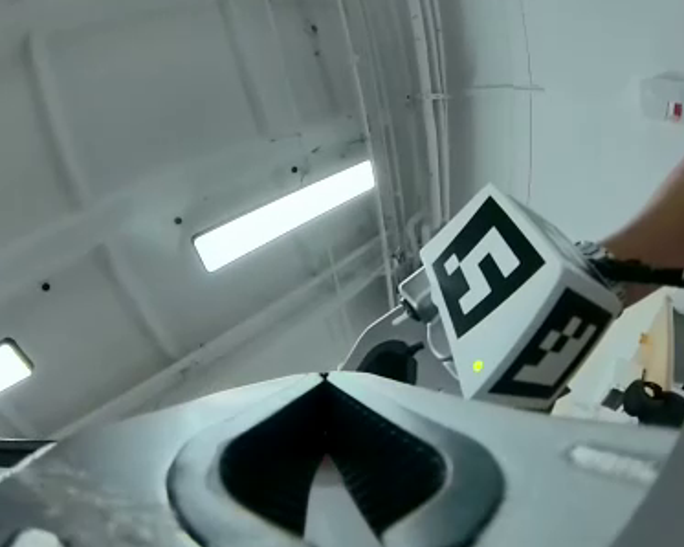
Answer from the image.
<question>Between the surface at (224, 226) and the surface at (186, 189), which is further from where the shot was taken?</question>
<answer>The surface at (186, 189)</answer>
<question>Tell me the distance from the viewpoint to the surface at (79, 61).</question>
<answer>0.99 m</answer>
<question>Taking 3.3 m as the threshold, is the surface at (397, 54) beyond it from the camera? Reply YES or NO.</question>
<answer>NO</answer>
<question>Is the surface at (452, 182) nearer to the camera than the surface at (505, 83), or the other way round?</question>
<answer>The surface at (505, 83)</answer>
